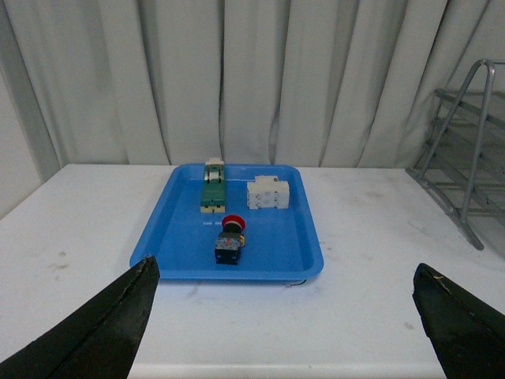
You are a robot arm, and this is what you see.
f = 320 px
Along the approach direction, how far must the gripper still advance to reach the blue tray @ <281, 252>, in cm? 31.2
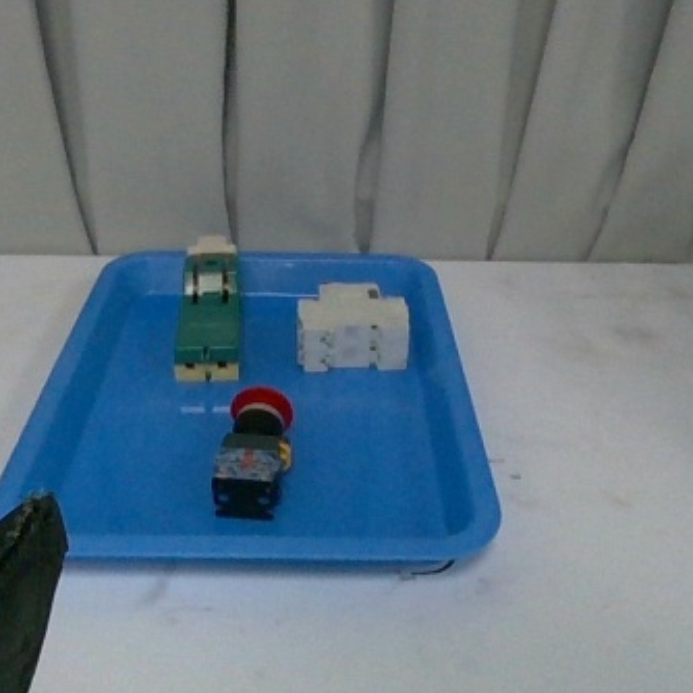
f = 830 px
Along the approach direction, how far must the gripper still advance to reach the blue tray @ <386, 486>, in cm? 30.8
